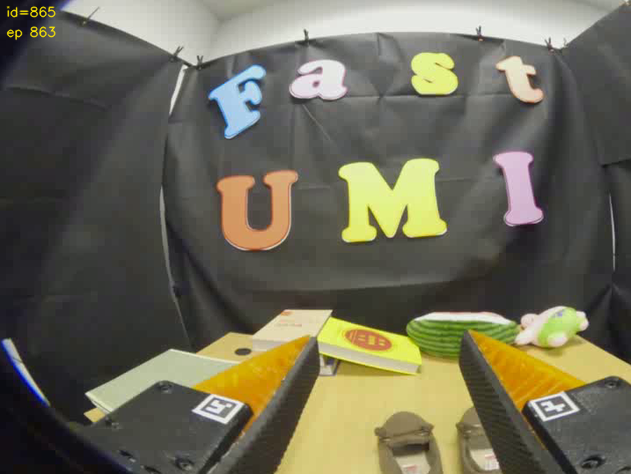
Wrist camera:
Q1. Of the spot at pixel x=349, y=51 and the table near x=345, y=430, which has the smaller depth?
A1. the table near x=345, y=430

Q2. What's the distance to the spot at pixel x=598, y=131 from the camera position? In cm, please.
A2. 63.2 cm

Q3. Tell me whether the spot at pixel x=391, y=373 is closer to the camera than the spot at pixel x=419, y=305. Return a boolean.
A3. true

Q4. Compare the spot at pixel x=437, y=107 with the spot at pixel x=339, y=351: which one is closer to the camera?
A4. the spot at pixel x=339, y=351

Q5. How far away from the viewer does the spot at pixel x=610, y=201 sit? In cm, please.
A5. 65.9 cm

